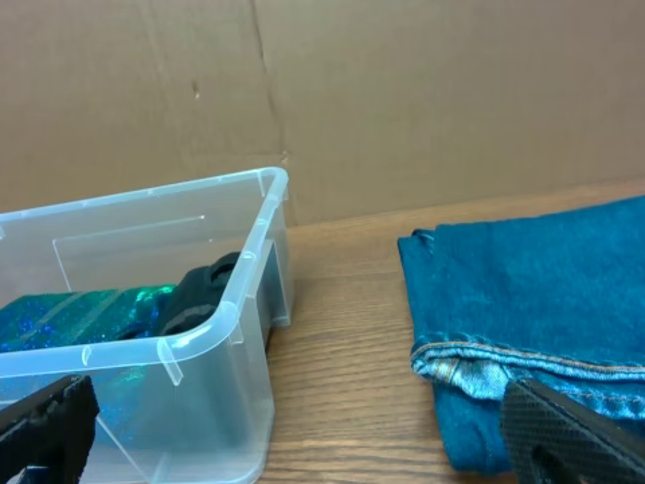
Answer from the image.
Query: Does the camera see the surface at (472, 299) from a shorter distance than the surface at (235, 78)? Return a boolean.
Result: True
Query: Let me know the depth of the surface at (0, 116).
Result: Depth: 604 mm.
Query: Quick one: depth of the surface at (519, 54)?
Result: Approximately 547 mm.
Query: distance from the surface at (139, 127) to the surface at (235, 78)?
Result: Straight line: 158 mm.
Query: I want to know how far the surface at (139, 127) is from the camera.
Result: Depth: 605 mm.
